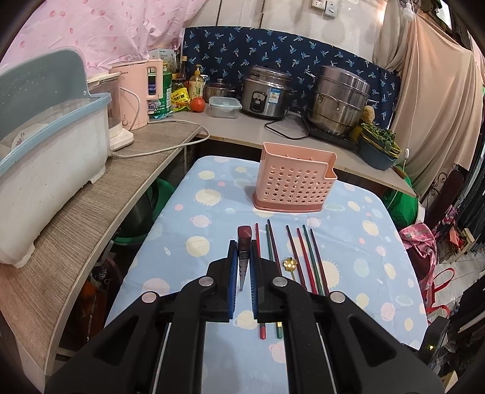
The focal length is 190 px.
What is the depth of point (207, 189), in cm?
47.4
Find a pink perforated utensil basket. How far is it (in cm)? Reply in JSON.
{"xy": [297, 178], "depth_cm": 39.1}
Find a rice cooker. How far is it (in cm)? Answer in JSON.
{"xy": [266, 91], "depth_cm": 78.0}
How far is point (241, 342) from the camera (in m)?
0.216
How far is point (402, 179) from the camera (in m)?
0.750
